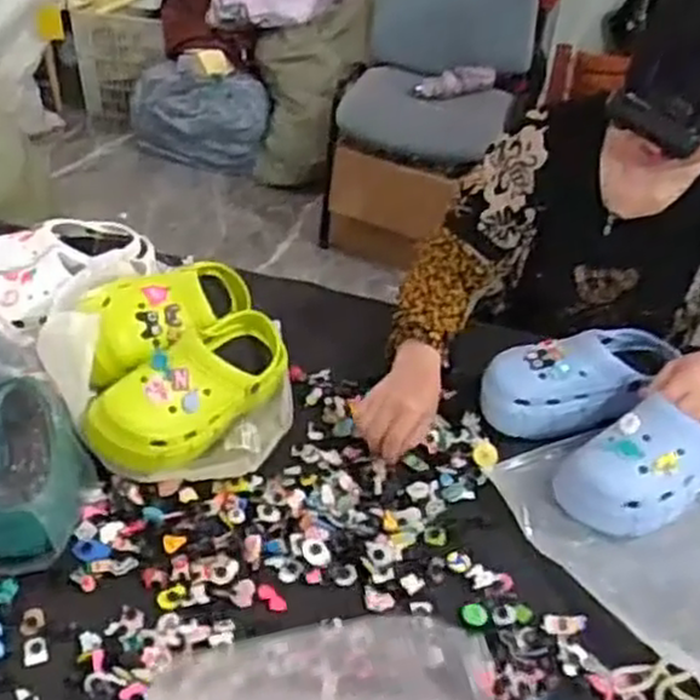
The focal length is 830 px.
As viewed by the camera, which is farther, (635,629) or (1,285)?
(1,285)

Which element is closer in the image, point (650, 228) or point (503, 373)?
point (503, 373)

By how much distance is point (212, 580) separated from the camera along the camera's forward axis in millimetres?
846

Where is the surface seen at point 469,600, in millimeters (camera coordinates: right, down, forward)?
(123, 259, 860)

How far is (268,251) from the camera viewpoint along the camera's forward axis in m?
2.597

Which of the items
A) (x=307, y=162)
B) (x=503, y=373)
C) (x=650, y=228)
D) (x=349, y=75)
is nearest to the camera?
(x=503, y=373)

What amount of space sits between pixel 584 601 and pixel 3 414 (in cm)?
63.0

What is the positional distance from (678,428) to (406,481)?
30.0 cm

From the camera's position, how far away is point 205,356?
3.084ft

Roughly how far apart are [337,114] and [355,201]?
0.812 feet

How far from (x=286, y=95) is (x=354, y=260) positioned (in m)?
0.687

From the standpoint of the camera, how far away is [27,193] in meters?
1.642

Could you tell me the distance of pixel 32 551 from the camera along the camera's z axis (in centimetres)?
80.8

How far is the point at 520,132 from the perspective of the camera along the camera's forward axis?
3.738 ft

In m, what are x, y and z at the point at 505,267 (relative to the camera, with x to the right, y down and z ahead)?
(0.228, -0.122, 1.232)

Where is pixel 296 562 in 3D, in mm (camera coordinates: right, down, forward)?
(-57, 225, 872)

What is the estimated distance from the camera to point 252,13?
266.7 cm

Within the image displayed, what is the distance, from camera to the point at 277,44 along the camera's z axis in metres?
2.654

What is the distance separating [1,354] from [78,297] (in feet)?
0.413

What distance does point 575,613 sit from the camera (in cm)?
85.9

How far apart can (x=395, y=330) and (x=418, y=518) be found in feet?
0.826

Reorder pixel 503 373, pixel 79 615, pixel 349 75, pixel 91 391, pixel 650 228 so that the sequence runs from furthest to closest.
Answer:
pixel 349 75 → pixel 650 228 → pixel 503 373 → pixel 91 391 → pixel 79 615

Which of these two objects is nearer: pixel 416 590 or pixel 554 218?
pixel 416 590
